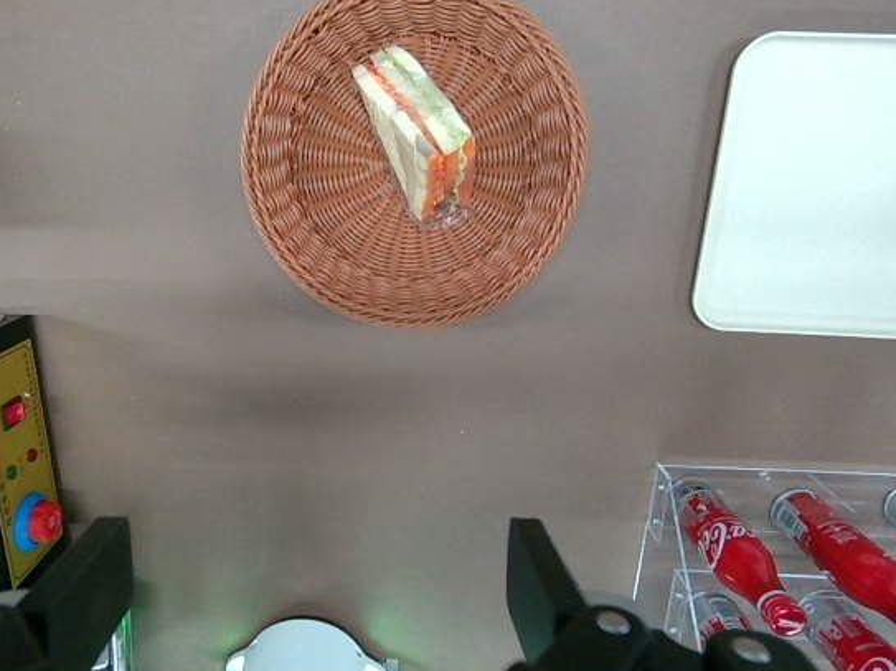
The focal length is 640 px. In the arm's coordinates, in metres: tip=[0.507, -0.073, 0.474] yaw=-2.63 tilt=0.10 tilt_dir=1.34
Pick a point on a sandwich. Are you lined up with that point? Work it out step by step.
Sandwich: pixel (416, 132)
Where the gripper would land: (390, 261)
Offset right in the picture: about 0.024 m
Offset up in the picture: about 0.113 m
Picture right, in the arm's axes = (cos(yaw), sin(yaw)) = (cos(-2.63), sin(-2.63)) = (-0.872, -0.490)
Picture up, in the arm's axes = (-sin(yaw), cos(yaw)) = (0.490, -0.872)
Move = offset right * picture right + offset up * picture up = 0.024 * (-0.872, -0.490) + 0.113 * (0.490, -0.872) = (0.034, -0.110) m
Target = tip + move = (0.507, -0.073) + (0.034, -0.110) = (0.541, -0.183) m
Length of the move = sqrt(0.034^2 + (-0.110)^2) = 0.115 m
Lined up (within 0.02 m)? 0.115 >= 0.02, so no
